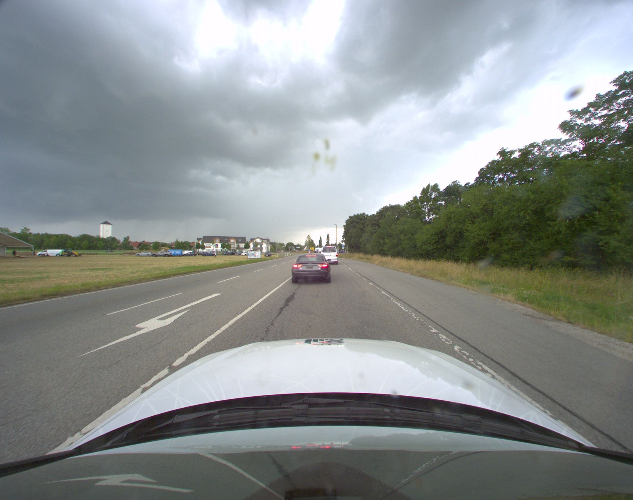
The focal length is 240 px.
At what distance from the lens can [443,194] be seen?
139 feet

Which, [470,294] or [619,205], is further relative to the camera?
[619,205]

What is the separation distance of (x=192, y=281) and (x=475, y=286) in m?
14.0

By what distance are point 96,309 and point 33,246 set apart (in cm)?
8744

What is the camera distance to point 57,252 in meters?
66.7

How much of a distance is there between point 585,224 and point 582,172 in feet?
15.0

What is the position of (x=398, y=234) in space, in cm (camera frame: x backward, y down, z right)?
(-3376, -201, 1111)

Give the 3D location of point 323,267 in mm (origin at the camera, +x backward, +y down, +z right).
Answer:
(-10364, 801, 119)

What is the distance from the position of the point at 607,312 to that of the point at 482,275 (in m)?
6.71

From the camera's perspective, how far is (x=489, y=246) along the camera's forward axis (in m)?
16.6

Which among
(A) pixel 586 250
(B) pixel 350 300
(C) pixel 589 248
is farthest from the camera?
(A) pixel 586 250

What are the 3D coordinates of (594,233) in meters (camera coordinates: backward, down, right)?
(-10.87, -0.69, 12.53)

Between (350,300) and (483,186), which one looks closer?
(350,300)

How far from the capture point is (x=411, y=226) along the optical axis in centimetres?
2981

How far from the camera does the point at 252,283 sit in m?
11.5

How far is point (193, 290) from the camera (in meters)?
9.66

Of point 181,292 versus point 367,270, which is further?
point 367,270

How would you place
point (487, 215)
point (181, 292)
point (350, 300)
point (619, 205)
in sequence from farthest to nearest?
point (487, 215) → point (619, 205) → point (181, 292) → point (350, 300)

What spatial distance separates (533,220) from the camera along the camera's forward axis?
1505 cm

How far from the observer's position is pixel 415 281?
39.4 feet

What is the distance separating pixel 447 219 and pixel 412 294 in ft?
49.5

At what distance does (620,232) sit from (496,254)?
26.9 feet

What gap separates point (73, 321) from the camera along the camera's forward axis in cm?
544
